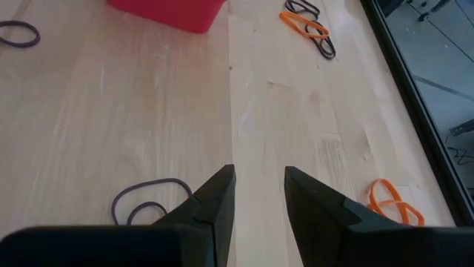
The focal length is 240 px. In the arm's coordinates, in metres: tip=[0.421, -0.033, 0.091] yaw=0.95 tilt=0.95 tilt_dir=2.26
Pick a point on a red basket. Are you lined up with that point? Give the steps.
Red basket: at (189, 15)
Going straight down, the gripper lands at: (209, 219)
Gap right in the image ≈ -0.044 m
Gap up in the image ≈ 0.194 m
Image right, in the arm's axes = (cos(yaw), sin(yaw)) = (cos(0.95), sin(0.95)) = (0.582, 0.813)
Image up, in the arm's axes = (-sin(yaw), cos(yaw)) = (-0.813, 0.582)
Move = gap right · image right + gap up · image up = -0.044 · (0.582, 0.813) + 0.194 · (-0.813, 0.582) = (-0.183, 0.077) m
New position = tip + move = (0.421, -0.033) + (-0.183, 0.077) = (0.238, 0.044) m
Length of the move = √((-0.183)² + 0.077²) = 0.199 m
Lined up (within 0.02 m)? 0.199 ≥ 0.02, so no
